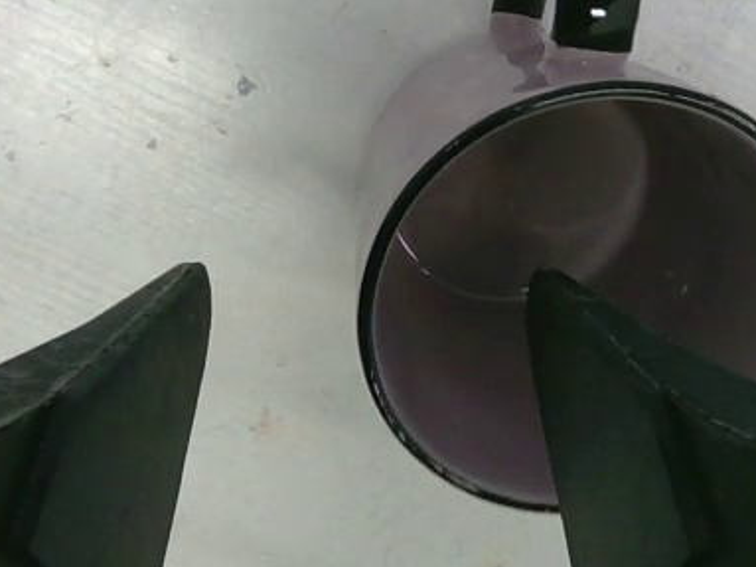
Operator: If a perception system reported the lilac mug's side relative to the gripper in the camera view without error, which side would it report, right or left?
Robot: right
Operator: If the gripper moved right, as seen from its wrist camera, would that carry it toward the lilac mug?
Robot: yes
